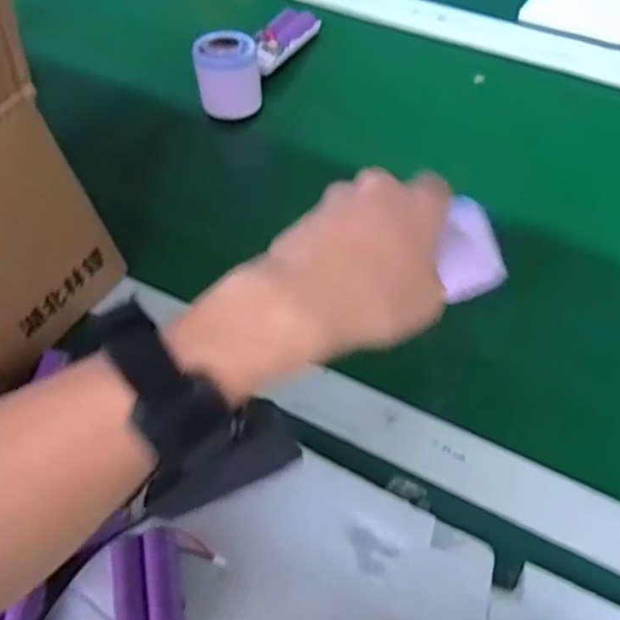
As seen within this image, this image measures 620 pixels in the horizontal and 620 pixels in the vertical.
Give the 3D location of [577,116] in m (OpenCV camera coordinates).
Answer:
(0.237, -0.167, 0.605)

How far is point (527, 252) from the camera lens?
605 millimetres

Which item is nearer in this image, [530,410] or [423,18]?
[530,410]

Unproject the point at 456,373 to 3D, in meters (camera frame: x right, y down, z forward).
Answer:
(0.133, 0.059, 0.602)

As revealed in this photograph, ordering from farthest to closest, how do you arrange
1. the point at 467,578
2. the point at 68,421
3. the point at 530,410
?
the point at 530,410
the point at 467,578
the point at 68,421

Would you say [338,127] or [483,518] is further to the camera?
[338,127]

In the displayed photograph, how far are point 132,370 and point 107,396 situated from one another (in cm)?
1.4

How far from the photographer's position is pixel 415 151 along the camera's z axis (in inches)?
26.00

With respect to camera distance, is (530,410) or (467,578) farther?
(530,410)

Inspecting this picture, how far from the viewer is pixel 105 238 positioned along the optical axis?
1.735ft

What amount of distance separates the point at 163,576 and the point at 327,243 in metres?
0.213

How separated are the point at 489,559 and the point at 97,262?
13.68 inches

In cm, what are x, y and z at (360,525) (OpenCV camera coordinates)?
(3.0, 12.8, 39.0)

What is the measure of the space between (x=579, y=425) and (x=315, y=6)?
49.4cm

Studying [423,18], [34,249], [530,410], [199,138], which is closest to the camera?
[34,249]

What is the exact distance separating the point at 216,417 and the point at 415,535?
16.9cm

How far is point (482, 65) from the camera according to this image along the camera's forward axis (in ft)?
2.210

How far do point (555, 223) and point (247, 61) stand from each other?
310 millimetres

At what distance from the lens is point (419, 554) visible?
37.5cm

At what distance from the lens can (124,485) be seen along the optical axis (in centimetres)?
27.5

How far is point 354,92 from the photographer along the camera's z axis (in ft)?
2.298

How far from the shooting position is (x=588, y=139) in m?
0.598

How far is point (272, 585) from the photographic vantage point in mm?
375
